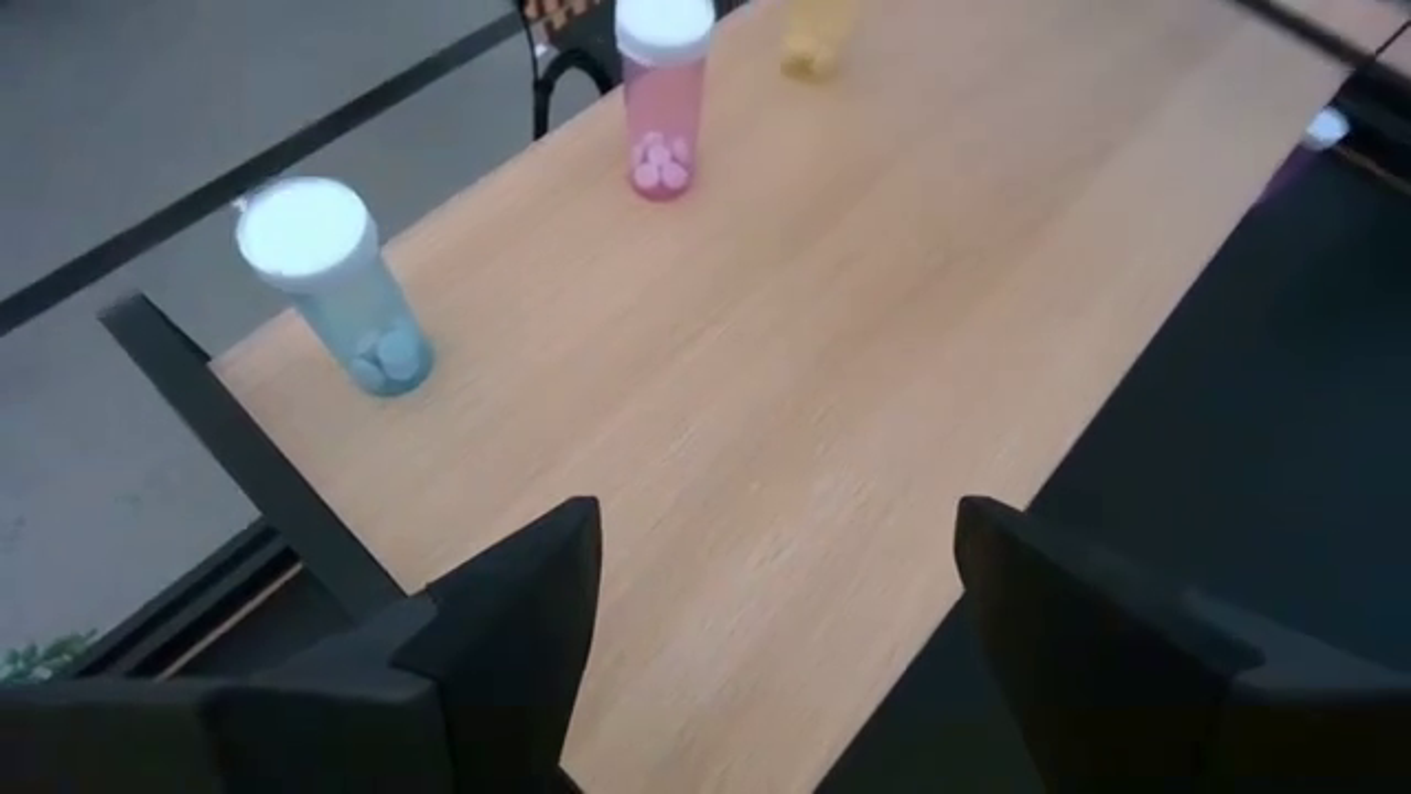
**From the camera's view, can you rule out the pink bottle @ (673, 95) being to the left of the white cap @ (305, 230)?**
yes

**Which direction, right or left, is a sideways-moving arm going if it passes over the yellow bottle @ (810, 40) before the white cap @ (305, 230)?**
left

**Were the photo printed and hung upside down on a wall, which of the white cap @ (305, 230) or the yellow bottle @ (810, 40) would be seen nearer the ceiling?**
the white cap

